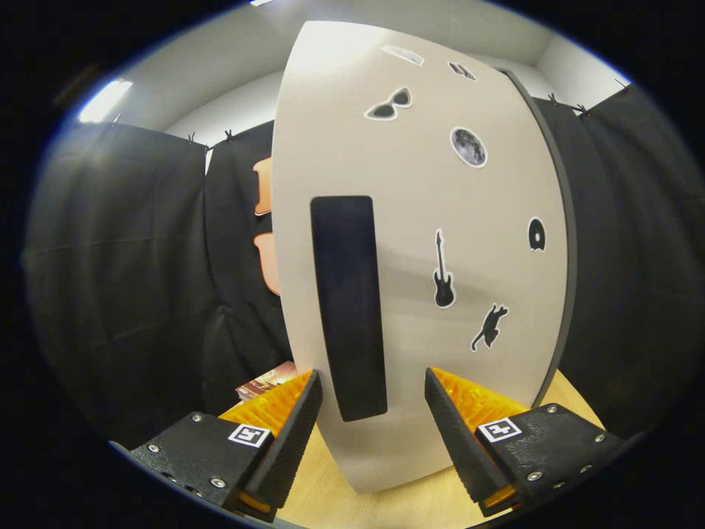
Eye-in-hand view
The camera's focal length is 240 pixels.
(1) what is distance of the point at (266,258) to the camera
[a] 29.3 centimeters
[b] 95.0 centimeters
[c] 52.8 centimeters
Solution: b
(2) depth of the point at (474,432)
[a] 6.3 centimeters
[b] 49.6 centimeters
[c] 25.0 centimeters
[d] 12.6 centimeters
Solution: a
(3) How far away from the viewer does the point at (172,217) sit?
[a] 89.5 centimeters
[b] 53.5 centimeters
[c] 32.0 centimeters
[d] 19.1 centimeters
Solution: a
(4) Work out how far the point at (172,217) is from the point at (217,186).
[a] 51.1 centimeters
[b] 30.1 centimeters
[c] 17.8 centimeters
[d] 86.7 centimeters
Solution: b
